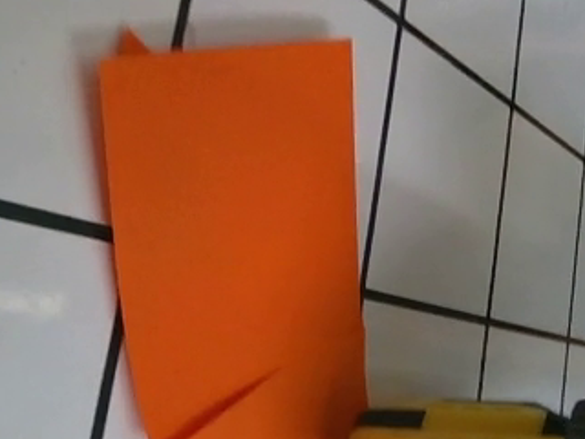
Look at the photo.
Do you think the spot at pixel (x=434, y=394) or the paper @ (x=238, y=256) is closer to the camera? The paper @ (x=238, y=256) is closest.
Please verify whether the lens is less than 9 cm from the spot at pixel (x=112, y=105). No
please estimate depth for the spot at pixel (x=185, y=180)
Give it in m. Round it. About 0.18 m.
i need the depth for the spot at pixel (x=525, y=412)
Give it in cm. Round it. Roughly 25 cm from the viewpoint.
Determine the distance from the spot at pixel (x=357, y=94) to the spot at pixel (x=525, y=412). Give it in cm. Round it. I get 12 cm.
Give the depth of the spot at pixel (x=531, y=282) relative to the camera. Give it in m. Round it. 0.36 m or so.
